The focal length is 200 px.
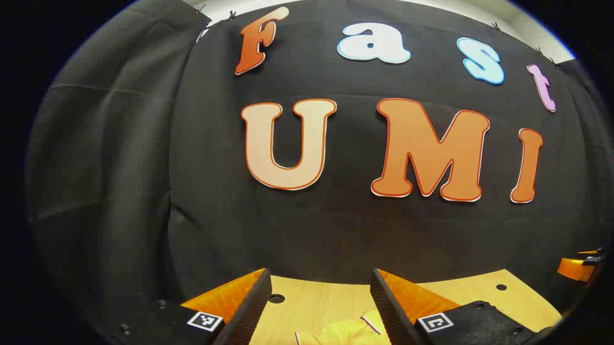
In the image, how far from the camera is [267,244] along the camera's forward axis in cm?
67.3

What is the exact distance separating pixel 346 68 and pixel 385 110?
0.658ft

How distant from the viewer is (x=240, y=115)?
0.68 meters

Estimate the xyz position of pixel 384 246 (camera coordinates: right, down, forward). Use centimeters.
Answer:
(25.5, 27.7, 57.8)

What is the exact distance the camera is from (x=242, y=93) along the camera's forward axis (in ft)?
2.16

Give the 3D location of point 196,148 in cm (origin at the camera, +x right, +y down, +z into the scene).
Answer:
(-39.8, -10.5, 63.8)

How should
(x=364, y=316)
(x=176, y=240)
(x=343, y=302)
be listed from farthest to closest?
1. (x=176, y=240)
2. (x=343, y=302)
3. (x=364, y=316)

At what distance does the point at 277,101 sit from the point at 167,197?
54.8 centimetres

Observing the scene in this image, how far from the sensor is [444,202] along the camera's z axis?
0.49 meters

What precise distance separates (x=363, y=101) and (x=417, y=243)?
54.3 cm

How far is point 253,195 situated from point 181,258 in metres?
0.41

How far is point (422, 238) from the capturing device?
536 millimetres

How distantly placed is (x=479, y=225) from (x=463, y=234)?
6.7 centimetres

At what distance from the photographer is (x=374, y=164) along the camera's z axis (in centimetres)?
55.4

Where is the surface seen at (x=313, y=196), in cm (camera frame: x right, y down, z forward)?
(2.1, 8.5, 62.0)

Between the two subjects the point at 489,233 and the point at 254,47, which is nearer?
the point at 489,233

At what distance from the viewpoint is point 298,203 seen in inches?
25.00

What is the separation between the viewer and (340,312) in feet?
1.46

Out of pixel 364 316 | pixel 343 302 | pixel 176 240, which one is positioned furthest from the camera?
pixel 176 240

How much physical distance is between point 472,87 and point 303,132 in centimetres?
60.2

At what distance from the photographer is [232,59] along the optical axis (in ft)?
2.22

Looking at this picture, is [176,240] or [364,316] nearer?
[364,316]

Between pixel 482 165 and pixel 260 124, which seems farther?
pixel 260 124
